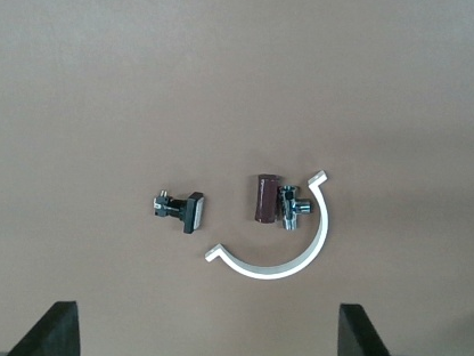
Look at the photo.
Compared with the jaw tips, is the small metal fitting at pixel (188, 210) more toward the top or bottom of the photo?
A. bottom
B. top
B
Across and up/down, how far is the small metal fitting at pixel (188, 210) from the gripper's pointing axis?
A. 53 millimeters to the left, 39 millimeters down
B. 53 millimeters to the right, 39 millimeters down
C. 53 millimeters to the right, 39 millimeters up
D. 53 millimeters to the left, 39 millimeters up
A
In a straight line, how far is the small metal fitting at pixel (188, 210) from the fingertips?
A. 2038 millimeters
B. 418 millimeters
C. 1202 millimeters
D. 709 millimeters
B
